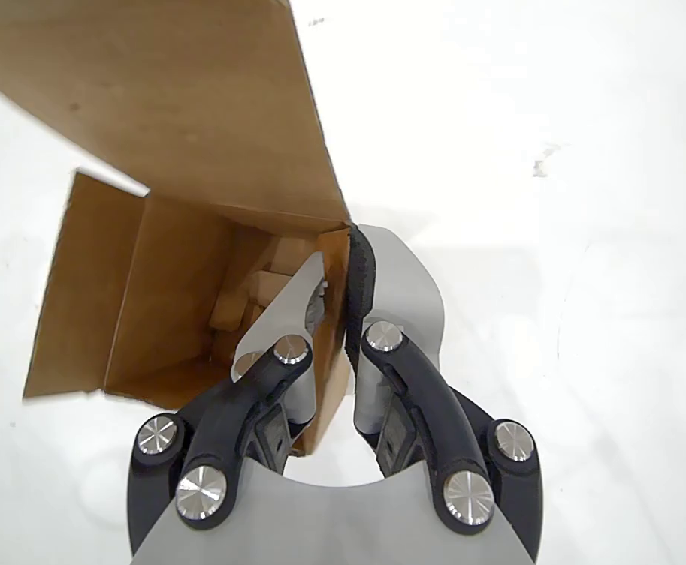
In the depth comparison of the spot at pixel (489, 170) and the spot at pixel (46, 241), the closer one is the spot at pixel (489, 170).
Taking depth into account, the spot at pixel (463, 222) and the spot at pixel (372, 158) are 6.4 centimetres apart.
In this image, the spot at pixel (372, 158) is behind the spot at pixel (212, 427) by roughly 13.0 centimetres.
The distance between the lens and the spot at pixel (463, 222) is 19.2 centimetres.
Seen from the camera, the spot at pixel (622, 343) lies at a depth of 17.4 centimetres.
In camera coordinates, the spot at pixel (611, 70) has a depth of 17.8 centimetres.
